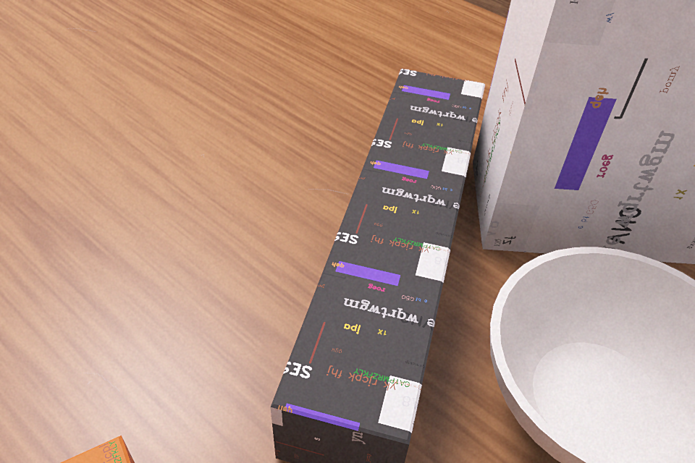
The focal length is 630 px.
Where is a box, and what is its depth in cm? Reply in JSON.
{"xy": [381, 284], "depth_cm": 21.1}
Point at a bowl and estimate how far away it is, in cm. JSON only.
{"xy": [599, 356], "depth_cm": 23.2}
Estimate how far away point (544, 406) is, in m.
0.217
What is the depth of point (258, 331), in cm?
23.9
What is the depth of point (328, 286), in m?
0.209
